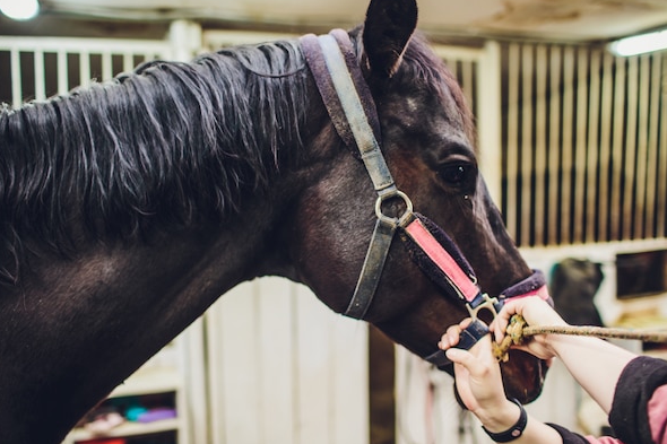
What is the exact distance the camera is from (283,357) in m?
2.53

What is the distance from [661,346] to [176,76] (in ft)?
11.1

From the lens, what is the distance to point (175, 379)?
89.3 inches

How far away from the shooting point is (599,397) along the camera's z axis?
28.0 inches

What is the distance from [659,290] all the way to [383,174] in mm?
3072

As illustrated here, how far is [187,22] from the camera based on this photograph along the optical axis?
7.28ft

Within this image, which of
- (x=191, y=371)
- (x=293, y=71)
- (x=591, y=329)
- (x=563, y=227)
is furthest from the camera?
(x=563, y=227)

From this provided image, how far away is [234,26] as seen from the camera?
2.45 metres

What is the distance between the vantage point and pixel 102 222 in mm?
723

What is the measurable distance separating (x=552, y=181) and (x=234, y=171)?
8.32 feet

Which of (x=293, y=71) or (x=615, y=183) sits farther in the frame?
(x=615, y=183)

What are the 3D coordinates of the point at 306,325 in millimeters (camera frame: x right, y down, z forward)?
(-142, 558, 2553)

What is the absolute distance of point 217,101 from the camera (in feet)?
2.52

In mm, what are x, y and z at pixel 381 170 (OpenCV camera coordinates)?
(83, -90, 821)

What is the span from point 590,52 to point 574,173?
75cm

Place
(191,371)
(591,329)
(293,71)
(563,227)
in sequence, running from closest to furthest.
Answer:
(591,329) < (293,71) < (191,371) < (563,227)

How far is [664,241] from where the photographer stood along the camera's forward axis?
2988 mm

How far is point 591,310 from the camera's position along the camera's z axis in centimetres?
247

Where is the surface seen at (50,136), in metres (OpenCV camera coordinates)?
(-0.43, -0.13, 0.72)

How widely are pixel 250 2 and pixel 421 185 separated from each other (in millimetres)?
1663

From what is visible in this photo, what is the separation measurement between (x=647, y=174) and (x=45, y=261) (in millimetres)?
3470

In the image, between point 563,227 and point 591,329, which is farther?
point 563,227
